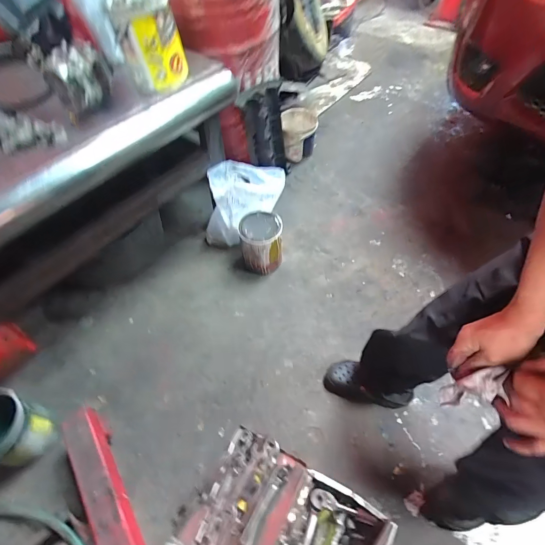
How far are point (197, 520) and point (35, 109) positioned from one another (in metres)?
1.27

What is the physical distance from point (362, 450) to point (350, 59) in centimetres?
226.8

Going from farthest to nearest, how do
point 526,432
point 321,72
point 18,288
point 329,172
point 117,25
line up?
point 321,72, point 329,172, point 18,288, point 117,25, point 526,432

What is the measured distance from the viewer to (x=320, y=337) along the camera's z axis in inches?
48.24

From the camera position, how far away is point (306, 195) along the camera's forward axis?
162.4cm

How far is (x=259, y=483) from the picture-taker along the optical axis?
0.87 metres

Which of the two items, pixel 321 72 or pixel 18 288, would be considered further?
pixel 321 72

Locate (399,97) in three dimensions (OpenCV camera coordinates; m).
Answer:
(0.774, -1.066, 1.994)

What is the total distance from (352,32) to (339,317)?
1.98 metres

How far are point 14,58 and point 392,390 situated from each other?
5.516 ft

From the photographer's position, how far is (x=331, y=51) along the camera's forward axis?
212.1 centimetres

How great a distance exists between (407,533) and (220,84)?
1.41m

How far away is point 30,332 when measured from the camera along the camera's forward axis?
3.794 ft

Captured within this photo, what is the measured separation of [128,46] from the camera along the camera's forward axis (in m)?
0.88

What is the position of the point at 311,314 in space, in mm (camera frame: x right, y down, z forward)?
(150, 163, 1270)

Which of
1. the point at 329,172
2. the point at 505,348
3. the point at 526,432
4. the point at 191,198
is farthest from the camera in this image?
the point at 329,172

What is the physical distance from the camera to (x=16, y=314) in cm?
111.4

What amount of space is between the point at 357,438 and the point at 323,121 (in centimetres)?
164.2

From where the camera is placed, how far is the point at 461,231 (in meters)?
1.59

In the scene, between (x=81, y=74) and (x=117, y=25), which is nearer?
(x=81, y=74)

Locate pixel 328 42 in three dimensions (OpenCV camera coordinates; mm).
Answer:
(351, -1451, 2065)

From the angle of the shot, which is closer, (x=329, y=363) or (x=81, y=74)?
(x=81, y=74)

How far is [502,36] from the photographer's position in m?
0.97
